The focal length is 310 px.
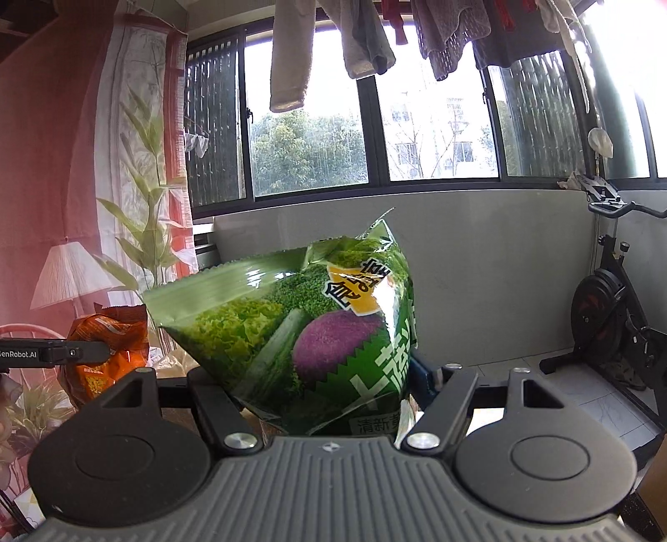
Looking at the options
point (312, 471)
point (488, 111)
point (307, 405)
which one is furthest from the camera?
point (488, 111)

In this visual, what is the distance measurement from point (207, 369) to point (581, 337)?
1.87 metres

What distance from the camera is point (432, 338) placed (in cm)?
163.4

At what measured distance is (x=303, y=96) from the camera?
45.93 inches

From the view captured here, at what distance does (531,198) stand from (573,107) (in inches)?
36.80

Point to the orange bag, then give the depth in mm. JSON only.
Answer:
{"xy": [128, 360], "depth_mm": 216}

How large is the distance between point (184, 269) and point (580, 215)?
2.02m

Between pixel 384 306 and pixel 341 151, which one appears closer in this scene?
pixel 384 306

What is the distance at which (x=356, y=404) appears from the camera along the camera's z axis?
8.6 cm

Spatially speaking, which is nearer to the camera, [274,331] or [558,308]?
[274,331]

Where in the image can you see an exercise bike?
(613, 316)

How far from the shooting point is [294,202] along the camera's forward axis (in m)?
1.69

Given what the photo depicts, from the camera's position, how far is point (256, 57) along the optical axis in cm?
155.6

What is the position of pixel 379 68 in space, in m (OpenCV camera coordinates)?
(0.153, -0.655, 0.819)

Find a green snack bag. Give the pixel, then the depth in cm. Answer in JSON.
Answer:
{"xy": [300, 329], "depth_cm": 8.8}

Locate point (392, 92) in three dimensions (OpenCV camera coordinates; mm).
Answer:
(349, -1045, 1542)

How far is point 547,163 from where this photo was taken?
60.04 inches

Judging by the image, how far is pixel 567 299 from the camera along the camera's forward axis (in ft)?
4.85

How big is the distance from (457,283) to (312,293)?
5.297 ft

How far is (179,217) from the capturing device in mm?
887
